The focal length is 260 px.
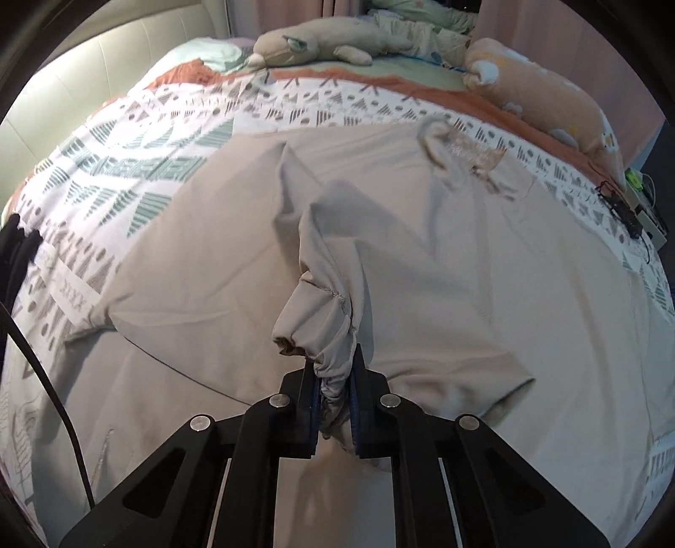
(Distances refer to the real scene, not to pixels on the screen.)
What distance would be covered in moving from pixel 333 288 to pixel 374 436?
0.07 meters

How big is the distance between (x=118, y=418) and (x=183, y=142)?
474 millimetres

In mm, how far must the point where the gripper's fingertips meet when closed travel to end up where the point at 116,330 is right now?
232

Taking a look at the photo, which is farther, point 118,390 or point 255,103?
point 255,103

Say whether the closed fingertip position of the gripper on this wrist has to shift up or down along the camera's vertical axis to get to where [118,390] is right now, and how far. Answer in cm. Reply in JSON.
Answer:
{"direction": "down", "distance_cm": 5.6}

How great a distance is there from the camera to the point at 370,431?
6.9 cm

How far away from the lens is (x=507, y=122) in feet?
1.64

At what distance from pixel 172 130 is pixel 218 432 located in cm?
62.2

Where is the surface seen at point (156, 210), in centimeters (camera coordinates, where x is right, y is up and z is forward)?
(-24.8, 10.9, 31.0)

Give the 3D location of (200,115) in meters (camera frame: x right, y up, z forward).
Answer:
(-0.295, 0.386, 0.459)

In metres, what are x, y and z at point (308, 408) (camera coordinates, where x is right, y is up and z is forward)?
(-0.008, -0.038, 0.079)

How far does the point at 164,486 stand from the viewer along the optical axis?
46 mm

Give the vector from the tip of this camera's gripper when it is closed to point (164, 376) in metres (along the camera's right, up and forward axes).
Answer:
(-0.143, -0.038, 0.058)

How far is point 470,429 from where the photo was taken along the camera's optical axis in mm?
63

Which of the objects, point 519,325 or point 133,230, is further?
point 133,230

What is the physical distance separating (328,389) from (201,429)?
48 millimetres

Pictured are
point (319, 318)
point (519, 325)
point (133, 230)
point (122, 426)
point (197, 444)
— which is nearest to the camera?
point (197, 444)

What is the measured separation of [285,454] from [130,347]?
0.22m

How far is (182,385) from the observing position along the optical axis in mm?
184

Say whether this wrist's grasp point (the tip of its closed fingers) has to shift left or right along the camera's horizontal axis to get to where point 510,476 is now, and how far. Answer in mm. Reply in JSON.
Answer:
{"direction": "right", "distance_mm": 45}

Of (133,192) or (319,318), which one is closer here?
(319,318)

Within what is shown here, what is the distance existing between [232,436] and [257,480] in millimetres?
24

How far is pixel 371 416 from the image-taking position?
74 mm

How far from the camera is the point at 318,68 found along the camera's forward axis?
0.66 metres

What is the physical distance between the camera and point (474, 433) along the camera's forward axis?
0.202 feet

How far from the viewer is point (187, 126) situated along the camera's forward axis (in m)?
0.44

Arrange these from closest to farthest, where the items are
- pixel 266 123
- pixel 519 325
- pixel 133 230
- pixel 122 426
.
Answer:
pixel 122 426 → pixel 519 325 → pixel 133 230 → pixel 266 123
